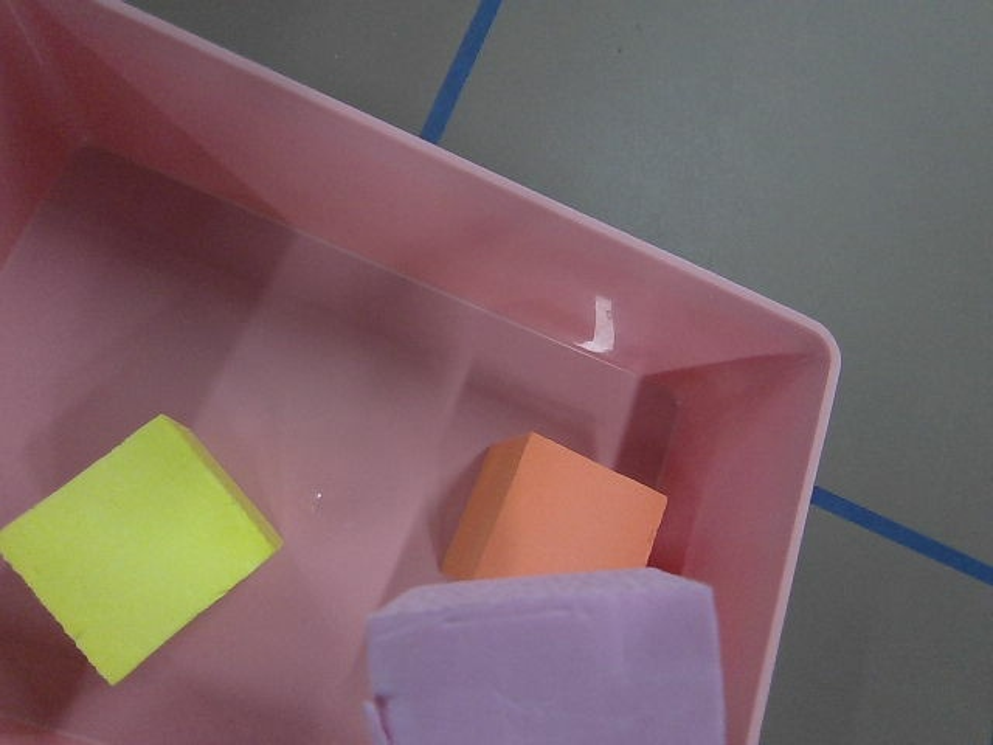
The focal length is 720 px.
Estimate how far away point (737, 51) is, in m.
0.404
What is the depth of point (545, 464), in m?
0.271
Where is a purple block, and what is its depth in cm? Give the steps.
Pixel: (595, 658)
Opposite edges: (370, 656), (719, 656)
Apparent span = 719 − 370 = 349 px
Physical span ≈ 6.6 cm
Distance from the camera = focal length × physical span / apparent span = 720 × 6.6 / 349 = 13.6 cm
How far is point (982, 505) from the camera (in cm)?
39.0
